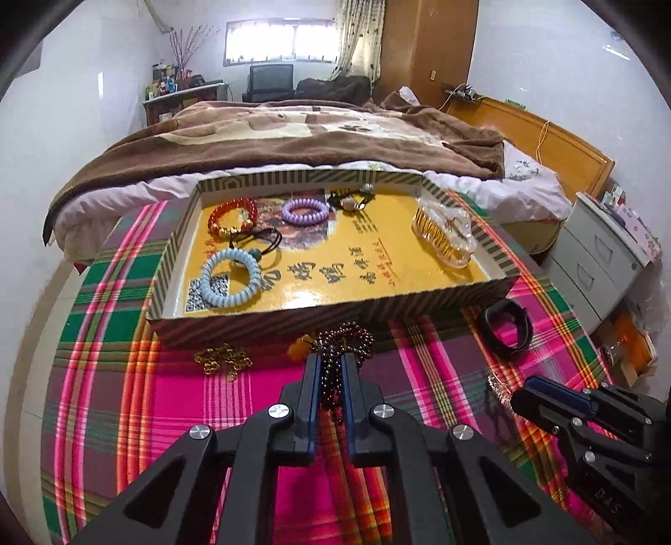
Tell me if the plaid cloth at [168, 398] is farther away than the brown blanket at [293, 130]. (yes/no) No.
In three-dimensional space, how far apart are the plaid cloth at [168, 398] and the striped box at [318, 312], in inches? Tell me briefly. Just about 4.7in.
The amber pendant at [300, 346] is how far from the camera, in inches? Answer in a sentence. The camera is 6.1in from the amber pendant at [300, 346].
From where this photo was taken, how far away is the point at [472, 256], in inches? Tell me briefly. 10.8in from the camera.
Tell me the distance between the amber pendant at [300, 346] and the brown blanket at [293, 130]. Answer in inches. Tell me briefly. approx 34.3in
Find the depth of the point at [531, 216]. Answer in inches. Tell me briefly. About 27.1in.
Between the point at [531, 216] and the point at [146, 131], how far is it, in inches? Answer in a sentence. My estimate is 55.2in.
Could you work out the distance between the point at [243, 88] and the point at [250, 393], in inches? Tell me briefly. Around 107.8in.
